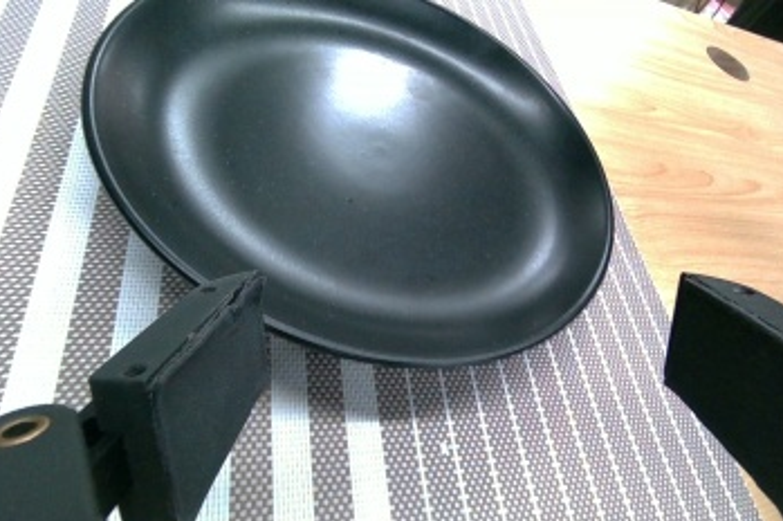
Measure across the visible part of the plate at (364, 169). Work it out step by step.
True size ≈ 19.7 cm
Opposite edges: (104, 183), (606, 183)
Apparent size = 606 - 104 = 502 px
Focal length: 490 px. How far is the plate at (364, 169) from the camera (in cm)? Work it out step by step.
Distance from the camera = focal length × true size / apparent size = 490 × 19.7 / 502 = 19.2 cm
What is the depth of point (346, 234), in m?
0.187
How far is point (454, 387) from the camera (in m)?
0.174
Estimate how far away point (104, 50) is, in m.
0.163
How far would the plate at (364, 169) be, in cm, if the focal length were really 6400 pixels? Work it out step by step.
Distance from the camera = focal length × true size / apparent size = 6400 × 19.7 / 502 = 251.2 cm
